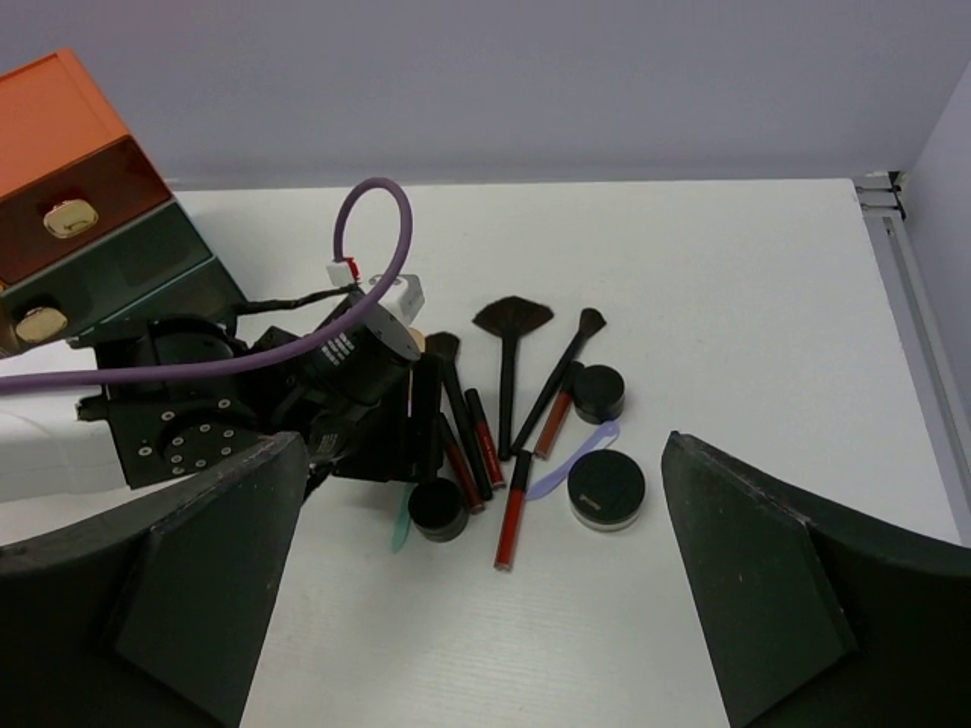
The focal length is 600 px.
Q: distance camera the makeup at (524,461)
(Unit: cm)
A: around 52.0 cm
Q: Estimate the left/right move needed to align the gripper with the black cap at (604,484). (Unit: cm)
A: 9.8 cm right
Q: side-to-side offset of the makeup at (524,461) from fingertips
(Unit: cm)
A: 3.7 cm right
